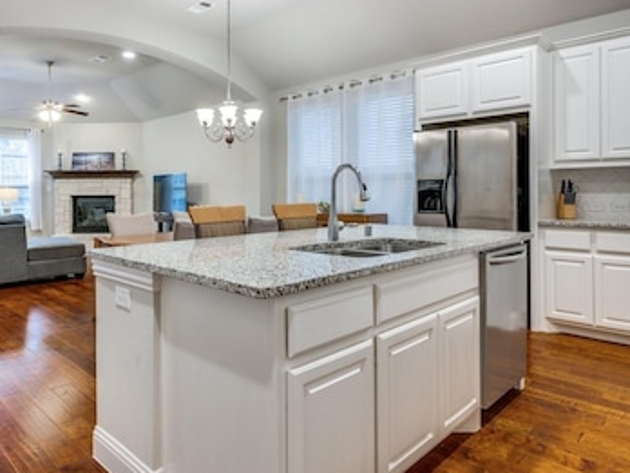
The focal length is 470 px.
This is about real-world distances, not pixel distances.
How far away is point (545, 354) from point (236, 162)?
4.94 m

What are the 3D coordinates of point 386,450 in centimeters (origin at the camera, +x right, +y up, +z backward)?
(24, -76, -182)

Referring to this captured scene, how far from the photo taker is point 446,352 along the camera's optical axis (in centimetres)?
216

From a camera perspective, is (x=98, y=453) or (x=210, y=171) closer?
(x=98, y=453)

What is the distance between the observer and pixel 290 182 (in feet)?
21.5

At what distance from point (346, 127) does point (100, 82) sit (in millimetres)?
5123

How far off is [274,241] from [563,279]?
2666 millimetres

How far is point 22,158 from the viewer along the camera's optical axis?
8771 mm

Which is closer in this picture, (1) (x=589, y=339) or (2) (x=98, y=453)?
(2) (x=98, y=453)

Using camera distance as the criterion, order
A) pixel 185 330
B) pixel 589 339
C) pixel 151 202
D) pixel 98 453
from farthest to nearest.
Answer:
pixel 151 202, pixel 589 339, pixel 98 453, pixel 185 330

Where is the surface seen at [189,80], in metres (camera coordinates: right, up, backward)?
(-2.07, 2.55, -7.30)

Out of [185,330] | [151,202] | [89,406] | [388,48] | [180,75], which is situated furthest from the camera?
[151,202]

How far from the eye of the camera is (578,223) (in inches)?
151

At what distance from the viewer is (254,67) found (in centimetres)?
624

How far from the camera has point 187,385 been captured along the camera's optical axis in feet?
5.33

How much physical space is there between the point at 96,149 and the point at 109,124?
584 mm

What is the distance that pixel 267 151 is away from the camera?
6730mm

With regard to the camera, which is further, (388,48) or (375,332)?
(388,48)

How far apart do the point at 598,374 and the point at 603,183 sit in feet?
5.87

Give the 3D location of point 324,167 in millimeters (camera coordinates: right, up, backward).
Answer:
(99, 936, -6198)

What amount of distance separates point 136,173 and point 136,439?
835 cm

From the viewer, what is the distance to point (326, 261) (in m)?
1.76

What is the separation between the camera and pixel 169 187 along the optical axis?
841 centimetres
